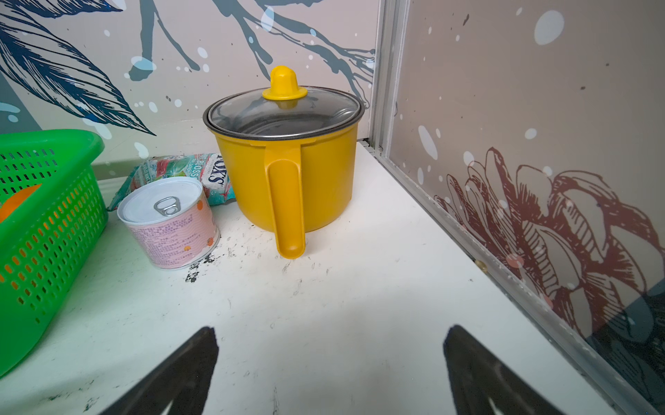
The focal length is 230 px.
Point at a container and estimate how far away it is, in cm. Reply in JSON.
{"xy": [285, 130], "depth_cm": 20.5}
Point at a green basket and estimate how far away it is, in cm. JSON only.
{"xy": [61, 149], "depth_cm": 26.4}
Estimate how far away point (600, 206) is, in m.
0.194
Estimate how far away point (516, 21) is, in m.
0.223
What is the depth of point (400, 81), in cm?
43.7
